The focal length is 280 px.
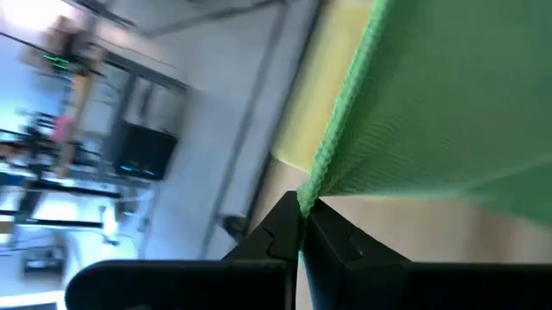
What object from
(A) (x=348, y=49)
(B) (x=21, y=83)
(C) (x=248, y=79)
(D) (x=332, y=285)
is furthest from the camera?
(B) (x=21, y=83)

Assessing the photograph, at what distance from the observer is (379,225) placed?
0.355 m

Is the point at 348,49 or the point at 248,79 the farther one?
the point at 248,79

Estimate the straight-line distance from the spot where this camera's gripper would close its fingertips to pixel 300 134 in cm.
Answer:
34.7

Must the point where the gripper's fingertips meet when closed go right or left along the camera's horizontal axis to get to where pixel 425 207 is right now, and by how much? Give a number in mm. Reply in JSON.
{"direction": "right", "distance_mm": 160}

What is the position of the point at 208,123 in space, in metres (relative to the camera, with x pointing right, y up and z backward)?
(-0.606, 0.294, -2.415)

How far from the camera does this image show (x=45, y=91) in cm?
289.3

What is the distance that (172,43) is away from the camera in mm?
3135

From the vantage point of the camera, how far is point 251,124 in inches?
79.50

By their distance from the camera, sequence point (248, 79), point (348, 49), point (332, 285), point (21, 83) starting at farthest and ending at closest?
1. point (21, 83)
2. point (248, 79)
3. point (348, 49)
4. point (332, 285)

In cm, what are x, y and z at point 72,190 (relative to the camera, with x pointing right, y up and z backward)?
(-211.2, -34.1, -282.8)

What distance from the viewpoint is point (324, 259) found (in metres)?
0.072

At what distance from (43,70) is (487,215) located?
3788 millimetres

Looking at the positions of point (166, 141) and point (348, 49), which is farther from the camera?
point (166, 141)

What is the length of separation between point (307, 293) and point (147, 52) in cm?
356.4

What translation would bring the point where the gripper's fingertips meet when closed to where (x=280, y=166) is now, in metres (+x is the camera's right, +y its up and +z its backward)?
(-0.006, 0.003, -0.385)

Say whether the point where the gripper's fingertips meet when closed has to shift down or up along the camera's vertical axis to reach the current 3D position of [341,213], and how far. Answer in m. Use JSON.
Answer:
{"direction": "down", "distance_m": 0.060}

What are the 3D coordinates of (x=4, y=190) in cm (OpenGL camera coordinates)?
(-246.1, -30.0, -248.8)

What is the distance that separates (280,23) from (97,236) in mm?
3056

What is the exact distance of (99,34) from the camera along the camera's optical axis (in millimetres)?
3125

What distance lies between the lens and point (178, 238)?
94.21 inches

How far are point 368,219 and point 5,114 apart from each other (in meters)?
3.727

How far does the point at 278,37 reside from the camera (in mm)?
2033

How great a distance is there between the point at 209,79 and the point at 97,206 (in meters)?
1.904

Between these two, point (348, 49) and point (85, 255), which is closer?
point (348, 49)

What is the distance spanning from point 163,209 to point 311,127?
2.575m

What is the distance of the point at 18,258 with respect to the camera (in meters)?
3.228
